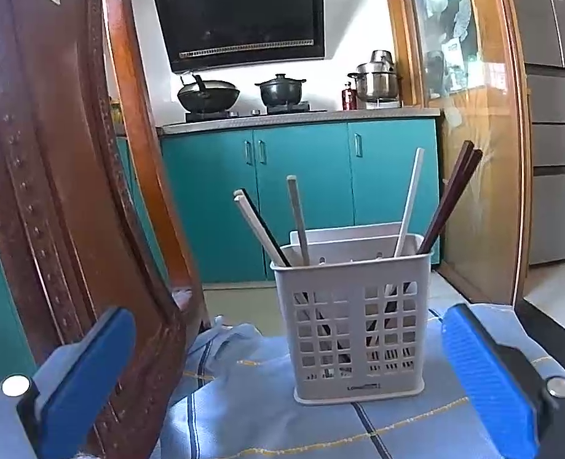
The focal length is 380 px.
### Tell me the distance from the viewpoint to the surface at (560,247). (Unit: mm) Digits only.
1546

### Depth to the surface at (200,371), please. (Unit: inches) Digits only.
16.7

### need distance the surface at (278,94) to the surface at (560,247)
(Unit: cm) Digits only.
164.9

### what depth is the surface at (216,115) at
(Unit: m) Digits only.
1.780

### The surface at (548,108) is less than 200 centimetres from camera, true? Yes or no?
Yes.

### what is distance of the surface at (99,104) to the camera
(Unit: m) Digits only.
0.296

